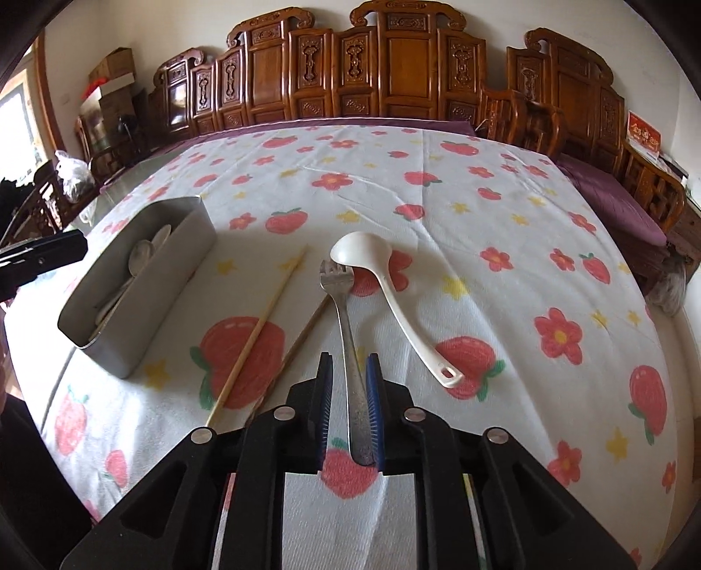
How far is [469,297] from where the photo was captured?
0.688ft

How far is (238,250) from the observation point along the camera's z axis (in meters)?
0.27

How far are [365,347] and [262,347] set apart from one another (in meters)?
0.08

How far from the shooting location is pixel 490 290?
212 mm

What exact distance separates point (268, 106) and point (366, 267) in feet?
4.50

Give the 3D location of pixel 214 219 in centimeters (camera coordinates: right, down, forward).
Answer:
(-18.0, -10.3, 32.1)

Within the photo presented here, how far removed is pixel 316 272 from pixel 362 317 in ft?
0.21

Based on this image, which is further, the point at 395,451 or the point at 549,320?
the point at 549,320

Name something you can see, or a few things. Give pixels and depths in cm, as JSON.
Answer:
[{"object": "metal fork", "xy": [346, 325], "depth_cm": 19.5}, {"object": "white plastic ladle", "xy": [390, 293], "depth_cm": 20.7}, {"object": "carved wooden bench", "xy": [394, 75], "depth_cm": 88.7}, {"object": "strawberry-print tablecloth", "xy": [504, 211], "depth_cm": 29.3}]

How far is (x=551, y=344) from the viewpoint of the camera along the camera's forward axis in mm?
172

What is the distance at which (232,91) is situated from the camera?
1.07 metres

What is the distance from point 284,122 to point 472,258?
4.004 feet

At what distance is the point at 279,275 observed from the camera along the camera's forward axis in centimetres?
24.1

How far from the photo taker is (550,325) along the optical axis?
184 millimetres

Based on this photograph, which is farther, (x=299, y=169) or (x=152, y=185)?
(x=152, y=185)

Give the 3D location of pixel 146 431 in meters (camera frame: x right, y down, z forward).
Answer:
(-0.156, 0.105, 0.145)

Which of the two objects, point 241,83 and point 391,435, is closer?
point 391,435

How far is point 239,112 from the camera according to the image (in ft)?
3.75
